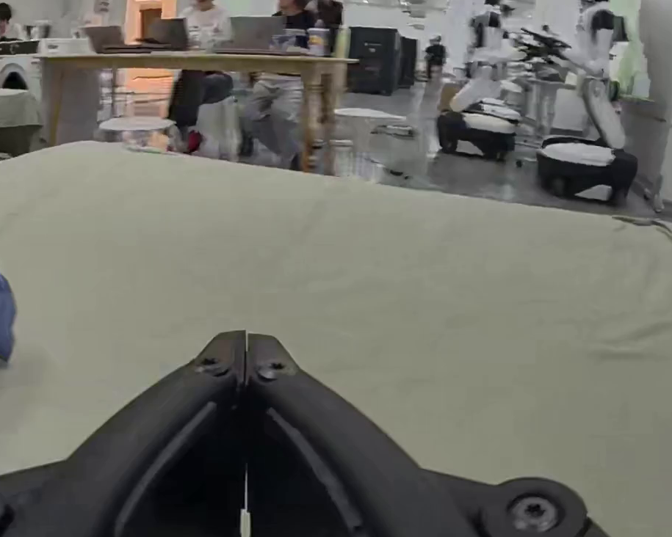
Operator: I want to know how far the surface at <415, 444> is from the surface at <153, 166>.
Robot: ~83.9 cm
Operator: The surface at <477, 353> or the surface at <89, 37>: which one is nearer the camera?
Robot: The surface at <477, 353> is the nearer one.
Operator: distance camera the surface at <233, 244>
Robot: Maybe 59.9 cm.
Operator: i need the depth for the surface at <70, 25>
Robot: Its depth is about 544.9 cm.
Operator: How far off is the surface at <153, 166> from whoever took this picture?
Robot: 89.2 cm, roughly.
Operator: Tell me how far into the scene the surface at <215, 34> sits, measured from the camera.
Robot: Looks like 211.6 cm.
